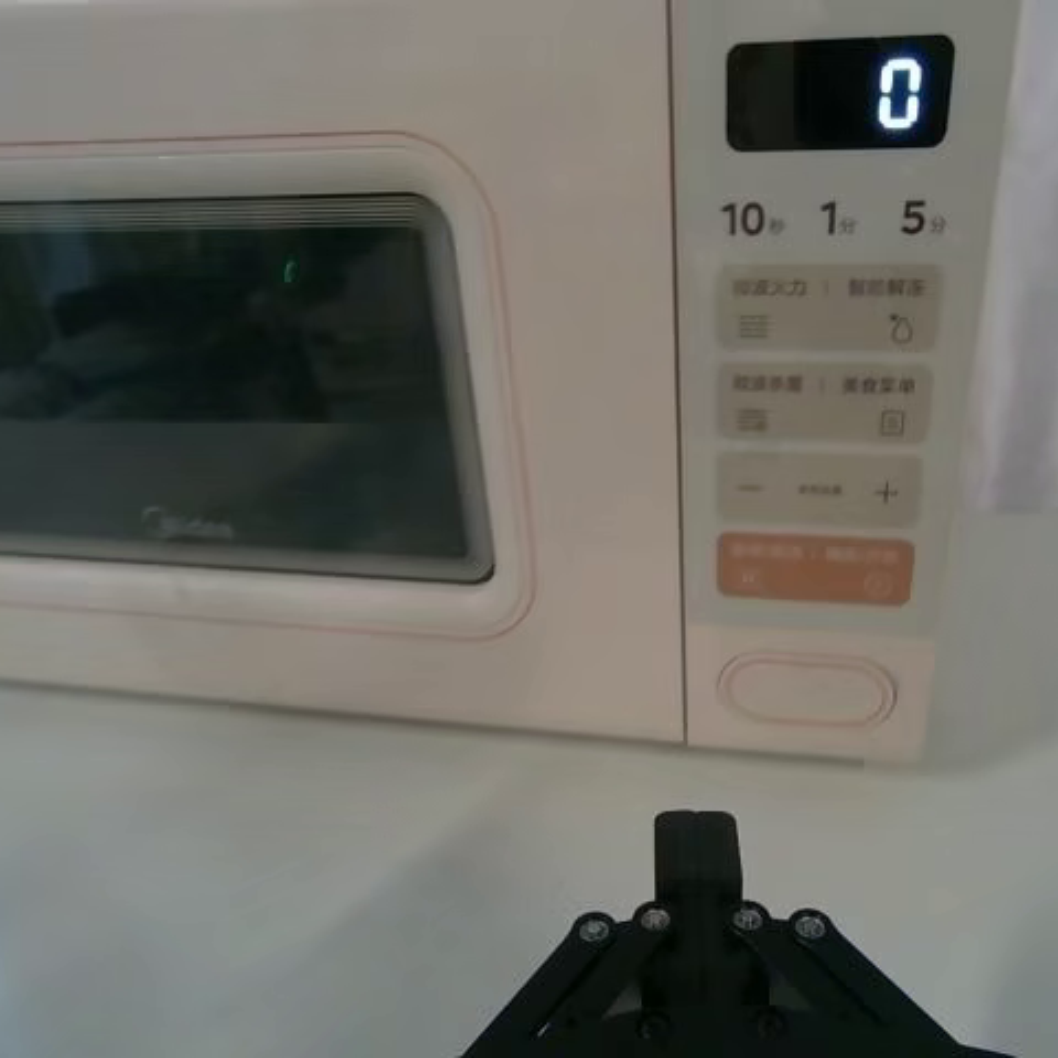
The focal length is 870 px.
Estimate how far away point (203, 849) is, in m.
0.287
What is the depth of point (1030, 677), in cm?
35.4
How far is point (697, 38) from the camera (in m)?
0.205
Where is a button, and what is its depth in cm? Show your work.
Position in the image: (807, 691)
Opposite edges: (719, 686), (893, 694)
Size in the image = sqrt((893 - 719)**2 + (694 - 686)**2) = 174 px
True size ~ 5.7 cm
Distance = focal length * true size / size in the image = 870 * 5.7 / 174 = 28.5 cm
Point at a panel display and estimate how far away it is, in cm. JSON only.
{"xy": [895, 93], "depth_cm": 20.3}
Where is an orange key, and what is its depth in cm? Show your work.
Position in the image: (818, 569)
Opposite edges: (716, 563), (912, 573)
Size in the image = sqrt((912 - 716)**2 + (573 - 563)**2) = 196 px
True size ~ 5.9 cm
Distance = focal length * true size / size in the image = 870 * 5.9 / 196 = 26.2 cm
